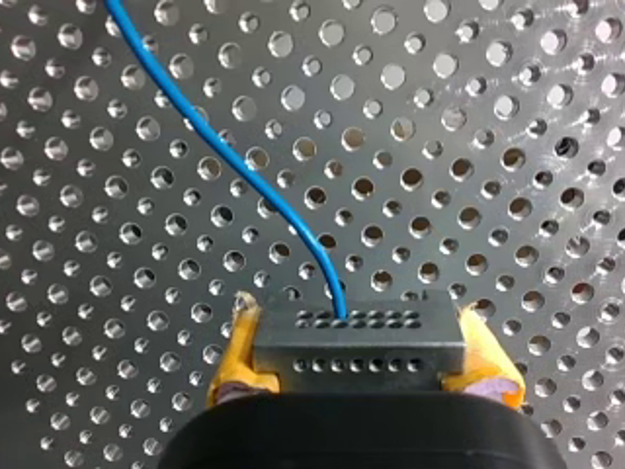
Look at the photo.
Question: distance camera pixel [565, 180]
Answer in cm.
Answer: 22.9 centimetres

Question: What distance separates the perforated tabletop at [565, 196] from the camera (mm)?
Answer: 236 millimetres

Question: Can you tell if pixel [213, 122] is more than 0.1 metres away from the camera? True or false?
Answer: True

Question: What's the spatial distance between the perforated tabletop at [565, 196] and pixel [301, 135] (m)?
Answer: 0.110 metres

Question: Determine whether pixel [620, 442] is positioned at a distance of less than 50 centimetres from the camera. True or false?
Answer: True

